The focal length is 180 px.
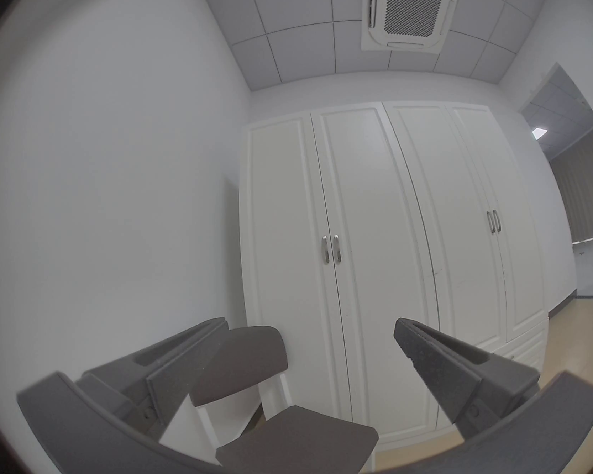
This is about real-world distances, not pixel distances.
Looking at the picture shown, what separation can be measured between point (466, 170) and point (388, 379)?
3.311 ft

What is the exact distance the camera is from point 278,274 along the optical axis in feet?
2.45

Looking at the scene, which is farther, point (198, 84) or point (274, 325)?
point (198, 84)

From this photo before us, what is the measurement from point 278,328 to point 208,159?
3.145ft

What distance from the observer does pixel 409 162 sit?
708mm

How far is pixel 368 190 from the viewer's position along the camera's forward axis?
2.390 ft

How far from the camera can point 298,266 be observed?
73.6 cm

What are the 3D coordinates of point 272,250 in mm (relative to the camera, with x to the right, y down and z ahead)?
(-102, 57, 770)

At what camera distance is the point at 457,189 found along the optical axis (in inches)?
25.27

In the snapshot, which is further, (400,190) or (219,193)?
(219,193)

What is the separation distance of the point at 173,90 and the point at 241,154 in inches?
19.61

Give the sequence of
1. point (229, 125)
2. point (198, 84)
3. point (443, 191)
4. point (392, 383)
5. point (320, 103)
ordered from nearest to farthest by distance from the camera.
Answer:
point (392, 383) → point (443, 191) → point (198, 84) → point (229, 125) → point (320, 103)

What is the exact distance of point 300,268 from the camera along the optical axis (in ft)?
2.41

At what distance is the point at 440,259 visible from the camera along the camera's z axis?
2.034 feet

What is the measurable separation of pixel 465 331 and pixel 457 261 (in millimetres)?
309

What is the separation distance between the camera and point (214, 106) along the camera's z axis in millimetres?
1032

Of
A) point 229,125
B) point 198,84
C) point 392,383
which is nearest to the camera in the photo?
point 392,383

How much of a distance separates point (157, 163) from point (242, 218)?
433 mm

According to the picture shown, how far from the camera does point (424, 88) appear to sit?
132.2 centimetres

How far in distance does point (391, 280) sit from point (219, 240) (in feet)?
2.91

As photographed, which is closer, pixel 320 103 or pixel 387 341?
pixel 387 341

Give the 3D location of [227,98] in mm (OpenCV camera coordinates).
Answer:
(-566, -1089, 1207)

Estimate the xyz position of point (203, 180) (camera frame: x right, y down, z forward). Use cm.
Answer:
(-50.7, -29.7, 91.9)
